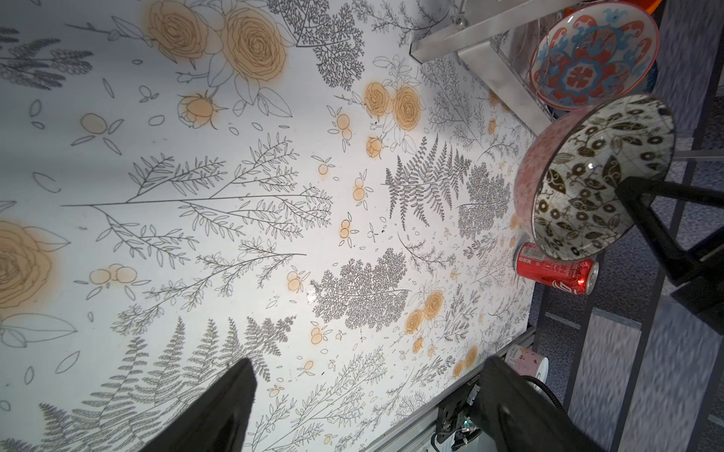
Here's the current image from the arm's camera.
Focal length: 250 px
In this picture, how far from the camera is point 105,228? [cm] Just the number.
13.9

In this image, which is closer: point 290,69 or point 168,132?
point 168,132

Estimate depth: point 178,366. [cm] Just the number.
17.2

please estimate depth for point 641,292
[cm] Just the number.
52.0

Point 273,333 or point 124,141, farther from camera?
point 273,333

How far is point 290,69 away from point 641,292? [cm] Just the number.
74.4

